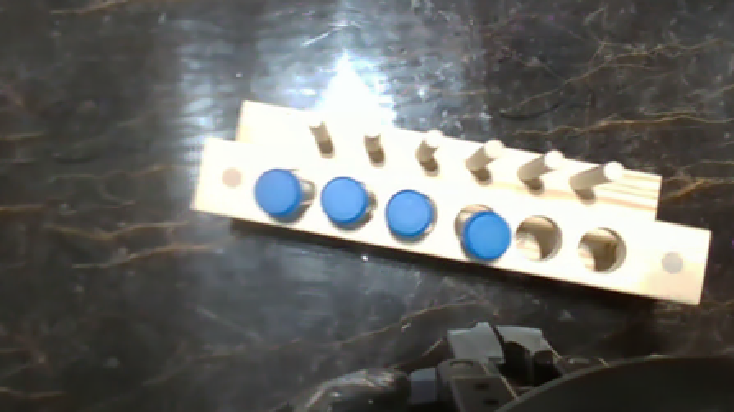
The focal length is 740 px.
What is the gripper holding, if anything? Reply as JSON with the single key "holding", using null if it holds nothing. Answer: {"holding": null}
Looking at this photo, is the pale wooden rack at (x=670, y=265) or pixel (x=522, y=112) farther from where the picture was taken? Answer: pixel (x=522, y=112)
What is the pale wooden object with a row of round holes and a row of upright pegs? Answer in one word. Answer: Rack
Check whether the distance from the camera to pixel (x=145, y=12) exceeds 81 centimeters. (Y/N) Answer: N
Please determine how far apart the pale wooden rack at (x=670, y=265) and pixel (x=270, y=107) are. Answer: approximately 22.6 centimeters
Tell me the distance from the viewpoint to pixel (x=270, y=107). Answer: approximately 42.2 centimeters
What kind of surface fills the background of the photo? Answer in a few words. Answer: A dark, shiny, marble-like surface
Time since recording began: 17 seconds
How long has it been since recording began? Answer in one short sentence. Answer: It has been 17 seconds since recording began.
